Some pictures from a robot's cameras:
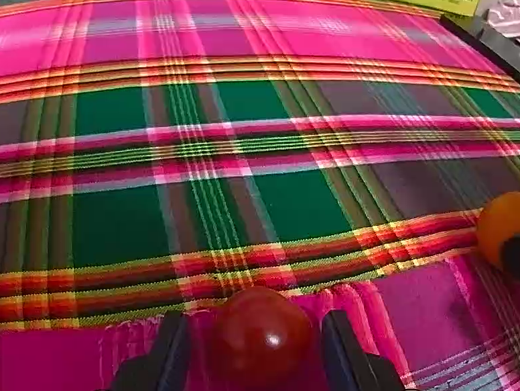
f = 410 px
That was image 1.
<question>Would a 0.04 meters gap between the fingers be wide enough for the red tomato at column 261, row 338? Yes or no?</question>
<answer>yes</answer>
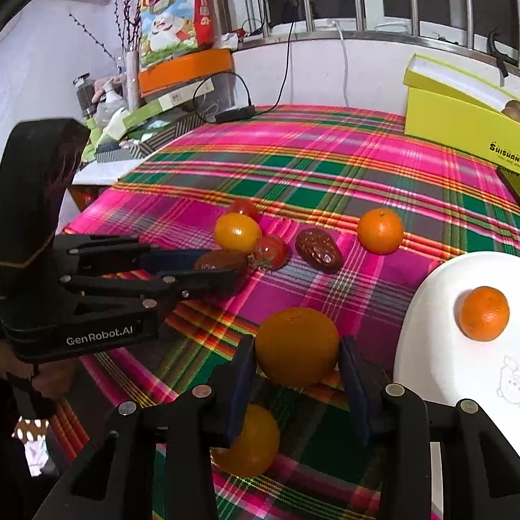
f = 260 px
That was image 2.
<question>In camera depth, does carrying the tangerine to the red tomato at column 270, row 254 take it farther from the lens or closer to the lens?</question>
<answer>farther</answer>
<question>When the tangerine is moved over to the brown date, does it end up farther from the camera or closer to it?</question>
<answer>farther</answer>
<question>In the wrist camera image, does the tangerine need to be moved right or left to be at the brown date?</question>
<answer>left</answer>
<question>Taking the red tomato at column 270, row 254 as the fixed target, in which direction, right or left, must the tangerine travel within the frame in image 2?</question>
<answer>left</answer>
